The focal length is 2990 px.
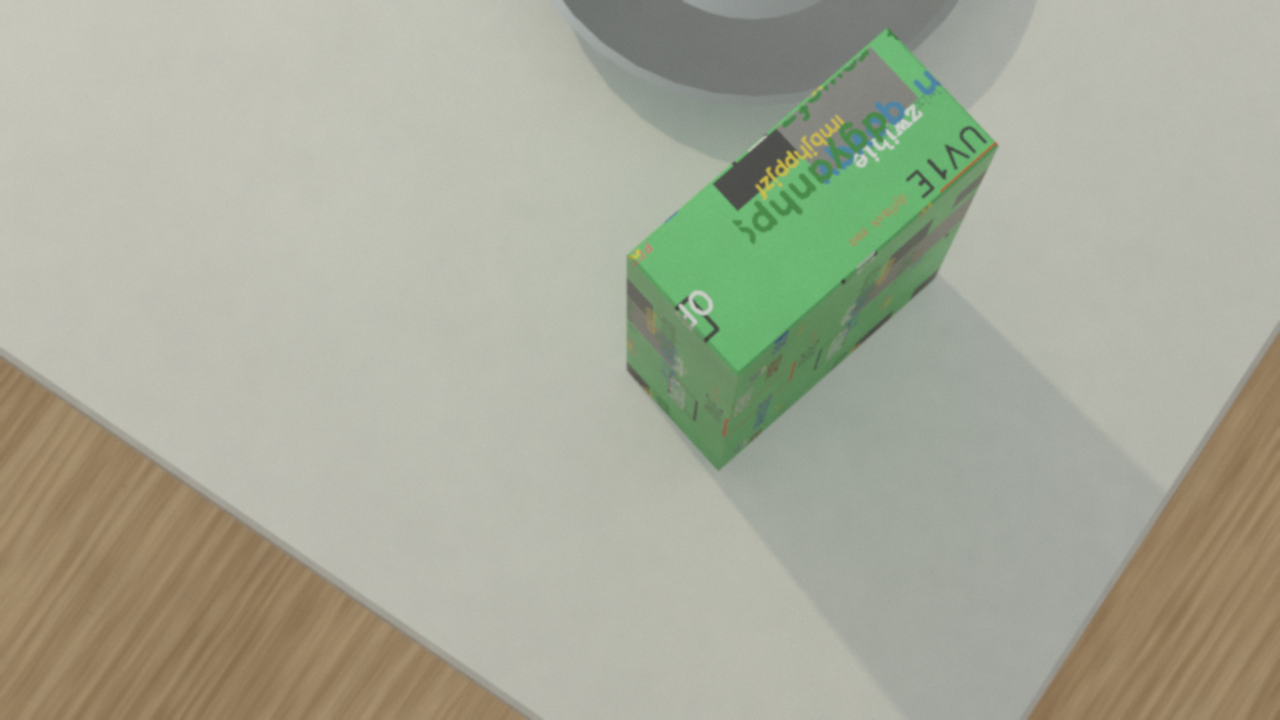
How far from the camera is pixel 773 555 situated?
89.5 centimetres

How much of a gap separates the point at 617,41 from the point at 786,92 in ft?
0.175

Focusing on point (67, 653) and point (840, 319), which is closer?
point (840, 319)

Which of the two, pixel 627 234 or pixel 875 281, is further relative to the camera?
pixel 627 234

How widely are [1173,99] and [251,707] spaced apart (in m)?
0.719

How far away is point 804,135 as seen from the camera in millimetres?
752

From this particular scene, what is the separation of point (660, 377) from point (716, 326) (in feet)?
0.374

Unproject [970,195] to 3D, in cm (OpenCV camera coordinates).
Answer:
(8.8, -4.4, 79.6)

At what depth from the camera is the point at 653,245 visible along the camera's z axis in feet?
2.449

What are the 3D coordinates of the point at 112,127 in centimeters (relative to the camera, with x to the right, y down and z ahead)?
(-16.2, -7.1, 91.9)

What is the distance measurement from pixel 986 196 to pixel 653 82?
109 millimetres

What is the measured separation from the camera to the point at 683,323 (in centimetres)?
75.1

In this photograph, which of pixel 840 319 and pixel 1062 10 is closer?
pixel 840 319

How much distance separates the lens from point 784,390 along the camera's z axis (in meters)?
0.850

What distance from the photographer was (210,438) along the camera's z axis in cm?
90.1

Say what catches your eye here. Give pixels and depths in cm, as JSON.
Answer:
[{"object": "box", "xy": [801, 248], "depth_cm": 74.6}]

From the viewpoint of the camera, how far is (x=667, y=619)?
0.892 meters

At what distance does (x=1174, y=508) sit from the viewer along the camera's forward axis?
151.2cm
